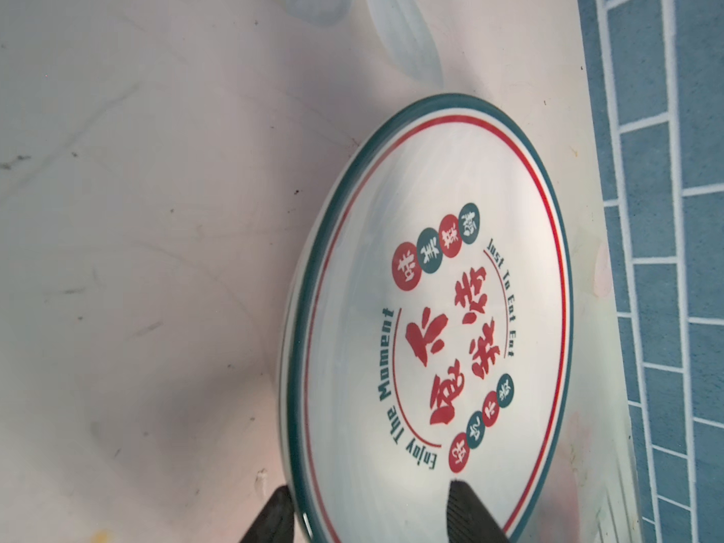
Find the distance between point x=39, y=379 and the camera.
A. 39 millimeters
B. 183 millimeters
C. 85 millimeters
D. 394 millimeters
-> C.
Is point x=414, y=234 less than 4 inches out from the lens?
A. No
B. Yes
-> A.
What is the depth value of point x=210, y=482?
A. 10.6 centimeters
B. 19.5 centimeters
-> A.
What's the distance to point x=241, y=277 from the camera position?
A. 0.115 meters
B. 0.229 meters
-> A.
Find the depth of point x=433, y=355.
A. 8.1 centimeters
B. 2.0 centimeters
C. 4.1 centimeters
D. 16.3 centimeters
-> D.
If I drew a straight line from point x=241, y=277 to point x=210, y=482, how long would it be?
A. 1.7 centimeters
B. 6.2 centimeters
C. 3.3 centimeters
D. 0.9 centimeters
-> B.
